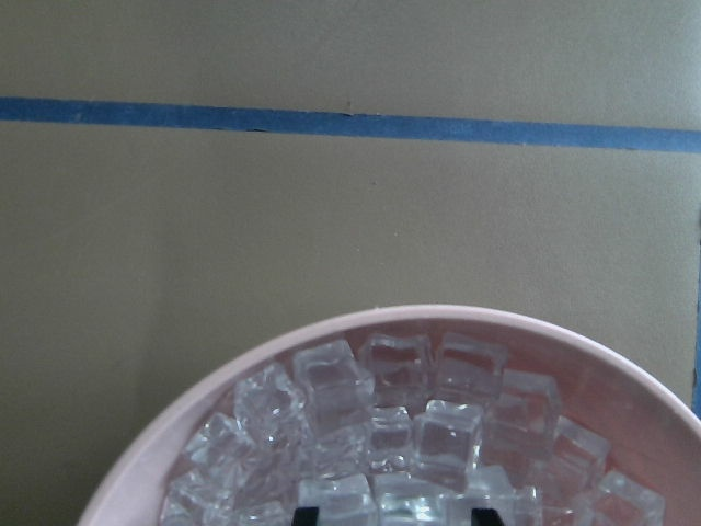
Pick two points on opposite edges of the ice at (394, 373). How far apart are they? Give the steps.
True size ~ 2.4 cm
Edges: (394, 336), (394, 406)
Apparent size = 406 - 336 = 70 px
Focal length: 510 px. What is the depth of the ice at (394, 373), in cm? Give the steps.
Distance = focal length * true size / apparent size = 510 * 2.4 / 70 = 17.5 cm
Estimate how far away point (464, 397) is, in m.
0.182
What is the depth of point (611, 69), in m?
0.233
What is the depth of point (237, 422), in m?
0.172
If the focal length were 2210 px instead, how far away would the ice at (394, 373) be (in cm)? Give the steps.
Distance = focal length * true size / apparent size = 2210 * 2.4 / 70 = 75.8 cm
